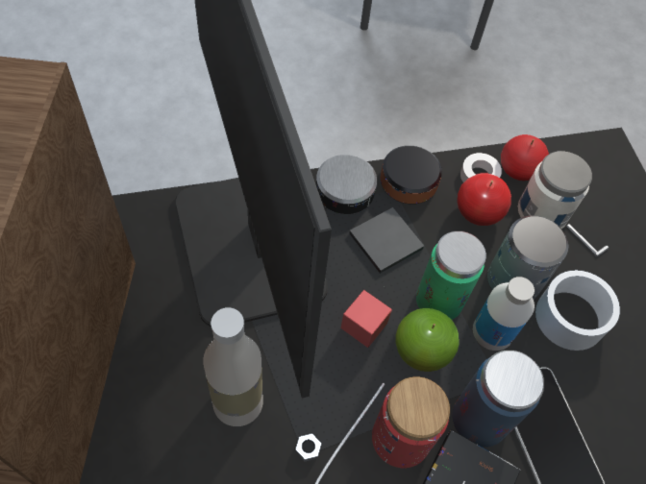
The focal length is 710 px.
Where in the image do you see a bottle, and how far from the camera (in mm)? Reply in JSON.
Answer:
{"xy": [504, 314], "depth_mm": 835}

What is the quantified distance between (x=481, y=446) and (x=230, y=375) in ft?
1.065

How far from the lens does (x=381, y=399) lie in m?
0.867

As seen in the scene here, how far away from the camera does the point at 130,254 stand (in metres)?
0.911

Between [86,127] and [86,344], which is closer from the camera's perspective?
[86,127]

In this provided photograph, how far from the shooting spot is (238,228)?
3.178 feet

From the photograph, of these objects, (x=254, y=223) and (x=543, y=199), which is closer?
(x=254, y=223)

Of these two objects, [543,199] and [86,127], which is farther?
[543,199]

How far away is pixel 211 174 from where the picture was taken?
6.809 ft

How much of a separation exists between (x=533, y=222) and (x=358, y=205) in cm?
23.7

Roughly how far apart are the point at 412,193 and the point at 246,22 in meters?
0.487

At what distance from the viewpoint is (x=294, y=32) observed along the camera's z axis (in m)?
2.396

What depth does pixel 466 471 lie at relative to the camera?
802mm

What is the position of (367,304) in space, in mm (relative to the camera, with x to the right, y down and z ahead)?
(56, 78, 883)

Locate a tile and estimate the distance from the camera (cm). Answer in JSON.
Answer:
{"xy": [386, 240], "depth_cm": 97.4}

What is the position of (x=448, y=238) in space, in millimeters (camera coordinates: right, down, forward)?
(147, -4, 835)

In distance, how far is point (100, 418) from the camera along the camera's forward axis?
836 mm

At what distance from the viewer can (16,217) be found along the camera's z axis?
22.00 inches

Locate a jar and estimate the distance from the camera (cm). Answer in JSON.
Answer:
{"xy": [498, 398], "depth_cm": 72.6}

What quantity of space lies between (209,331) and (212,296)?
0.152 feet
